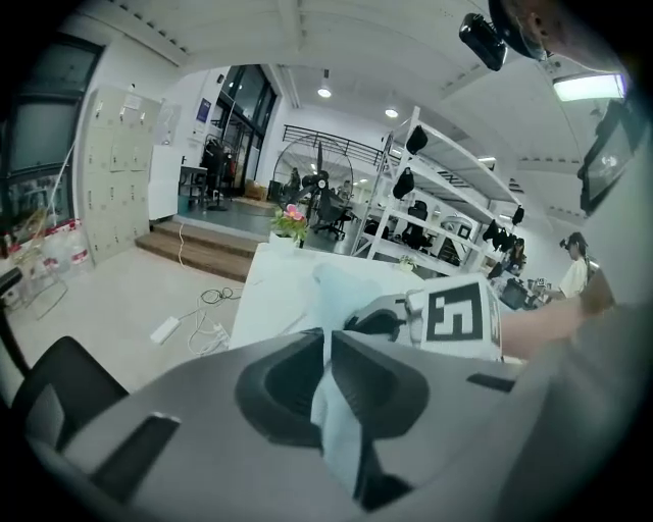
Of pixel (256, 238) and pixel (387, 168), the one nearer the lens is pixel (387, 168).
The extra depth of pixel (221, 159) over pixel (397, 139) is 112cm.
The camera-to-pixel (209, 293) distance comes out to 114cm.
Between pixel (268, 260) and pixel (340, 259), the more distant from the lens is pixel (340, 259).
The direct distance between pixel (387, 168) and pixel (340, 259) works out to 155cm.
